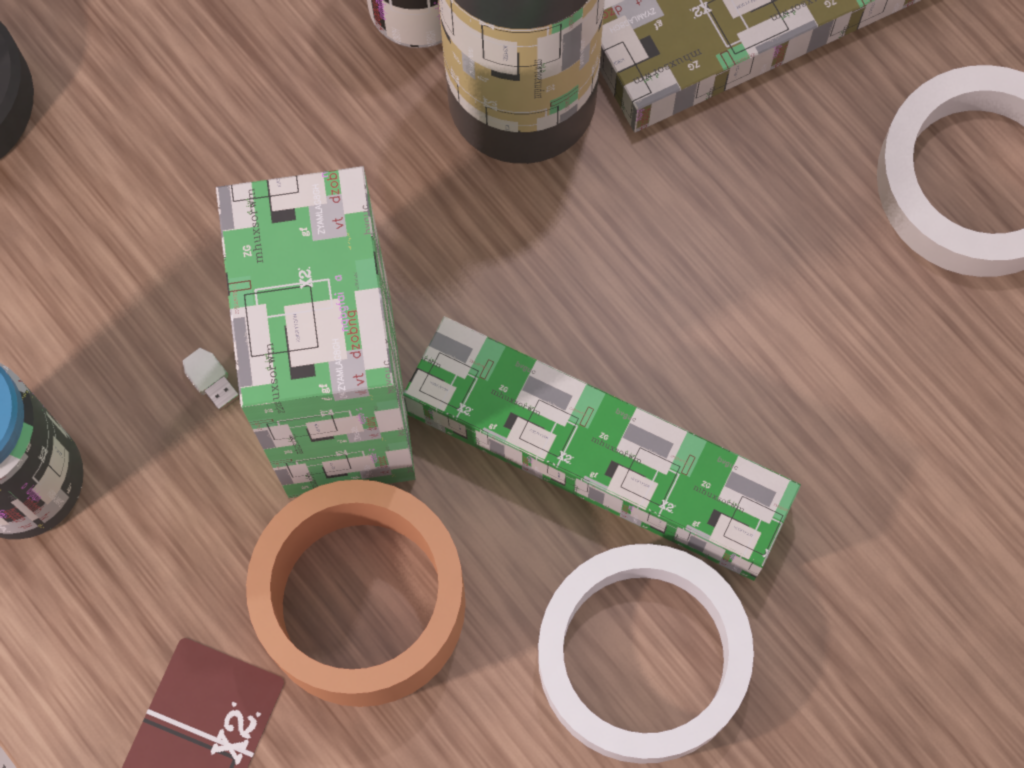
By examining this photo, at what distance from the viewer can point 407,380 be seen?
963 millimetres

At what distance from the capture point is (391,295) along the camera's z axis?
976 mm

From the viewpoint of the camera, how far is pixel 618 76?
3.205 feet

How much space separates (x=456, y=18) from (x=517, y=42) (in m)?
0.030

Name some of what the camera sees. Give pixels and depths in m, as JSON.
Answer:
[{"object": "plug", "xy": [209, 378], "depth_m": 0.957}]

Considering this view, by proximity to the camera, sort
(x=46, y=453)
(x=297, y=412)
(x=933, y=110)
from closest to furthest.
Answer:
1. (x=297, y=412)
2. (x=46, y=453)
3. (x=933, y=110)

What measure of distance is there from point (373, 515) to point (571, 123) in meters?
0.217

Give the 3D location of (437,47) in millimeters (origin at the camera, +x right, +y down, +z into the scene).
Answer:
(-38, -173, 1013)

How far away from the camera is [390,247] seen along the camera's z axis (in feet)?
3.225

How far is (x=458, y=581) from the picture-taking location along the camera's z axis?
0.887 metres

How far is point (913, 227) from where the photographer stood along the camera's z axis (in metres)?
0.961

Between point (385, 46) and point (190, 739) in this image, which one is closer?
point (190, 739)

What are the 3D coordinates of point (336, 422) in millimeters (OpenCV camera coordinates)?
(-74, 16, 832)

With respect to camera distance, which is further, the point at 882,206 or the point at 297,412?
the point at 882,206

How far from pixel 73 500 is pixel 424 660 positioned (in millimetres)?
192

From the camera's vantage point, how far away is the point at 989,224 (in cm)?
98.4

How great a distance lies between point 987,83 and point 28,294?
48.8 cm

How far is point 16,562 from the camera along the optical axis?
0.940 metres
